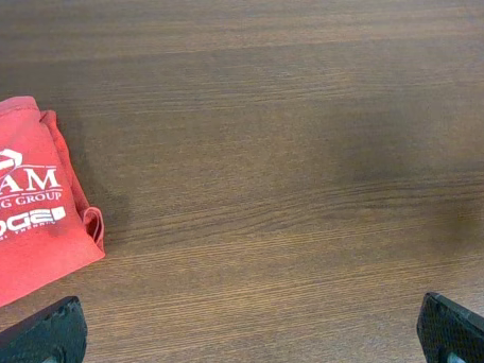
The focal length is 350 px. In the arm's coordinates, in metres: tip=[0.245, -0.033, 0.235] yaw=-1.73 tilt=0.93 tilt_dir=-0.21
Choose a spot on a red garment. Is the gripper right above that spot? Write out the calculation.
Red garment: at (10, 224)
Spot straight below the gripper: (235, 351)
Error right in the picture ≈ -0.200 m
Error up in the picture ≈ 0.096 m
Picture right, in the arm's axes = (cos(yaw), sin(yaw)) = (cos(-1.73), sin(-1.73)) = (-0.159, -0.987)
Picture up, in the arm's axes = (-sin(yaw), cos(yaw)) = (0.987, -0.159)
Move = error right × picture right + error up × picture up = -0.200 × (-0.159, -0.987) + 0.096 × (0.987, -0.159) = (0.127, 0.182) m
Goal = tip + move = (0.245, -0.033) + (0.127, 0.182) = (0.372, 0.149) m
Distance to move = √(0.127² + 0.182²) = 0.222 m
Lined up (within 0.02 m)? 0.222 ≥ 0.02, so no
